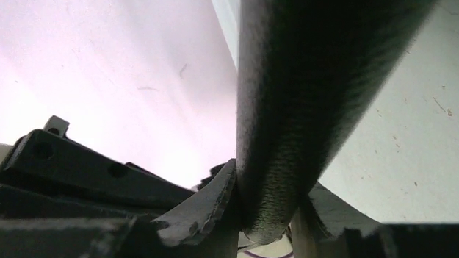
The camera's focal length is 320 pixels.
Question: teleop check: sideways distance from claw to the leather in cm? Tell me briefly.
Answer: 0.9 centimetres right, approximately.

